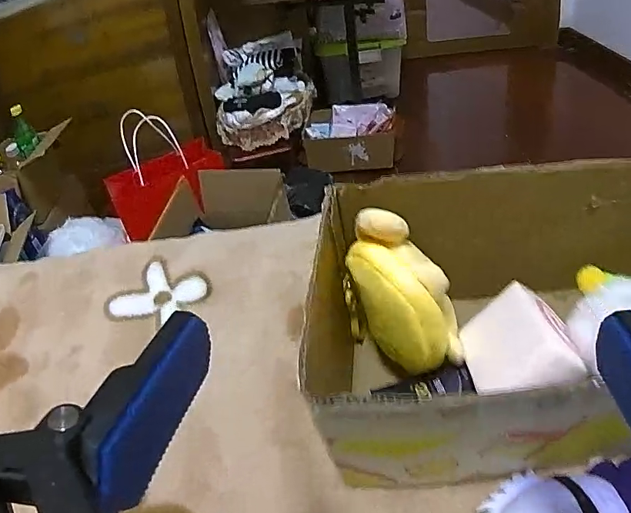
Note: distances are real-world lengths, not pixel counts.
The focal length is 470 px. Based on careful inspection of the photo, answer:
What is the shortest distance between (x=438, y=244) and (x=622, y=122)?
1.495 meters

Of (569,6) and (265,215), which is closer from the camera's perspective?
(265,215)

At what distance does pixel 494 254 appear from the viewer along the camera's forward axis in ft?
0.983

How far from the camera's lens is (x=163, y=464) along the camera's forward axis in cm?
28.1

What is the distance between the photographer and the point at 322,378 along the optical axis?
0.698ft

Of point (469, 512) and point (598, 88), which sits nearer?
point (469, 512)

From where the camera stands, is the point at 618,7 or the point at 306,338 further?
the point at 618,7

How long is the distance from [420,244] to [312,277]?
0.344ft

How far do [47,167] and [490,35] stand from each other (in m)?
1.820

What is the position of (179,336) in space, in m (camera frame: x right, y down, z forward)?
(-0.031, 0.019, 0.105)

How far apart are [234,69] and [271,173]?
60.0 cm

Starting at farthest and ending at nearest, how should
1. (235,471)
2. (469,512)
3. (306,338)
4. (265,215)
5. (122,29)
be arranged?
1. (122,29)
2. (265,215)
3. (235,471)
4. (469,512)
5. (306,338)

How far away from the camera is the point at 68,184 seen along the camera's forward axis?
3.708ft

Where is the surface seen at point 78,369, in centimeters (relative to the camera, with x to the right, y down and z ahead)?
(-19.4, 9.7, 34.5)

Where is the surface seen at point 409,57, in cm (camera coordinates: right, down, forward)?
(39.0, -85.2, 187.9)

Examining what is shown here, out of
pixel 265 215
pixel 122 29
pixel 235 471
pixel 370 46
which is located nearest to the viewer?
pixel 235 471

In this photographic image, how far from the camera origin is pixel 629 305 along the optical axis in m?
0.197

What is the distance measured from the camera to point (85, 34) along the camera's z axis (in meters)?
1.153

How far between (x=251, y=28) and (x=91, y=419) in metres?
1.477

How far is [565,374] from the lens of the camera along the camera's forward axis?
20.8 cm

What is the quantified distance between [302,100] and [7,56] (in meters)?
0.958

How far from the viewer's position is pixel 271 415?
0.974 feet

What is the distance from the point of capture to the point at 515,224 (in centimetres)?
28.2
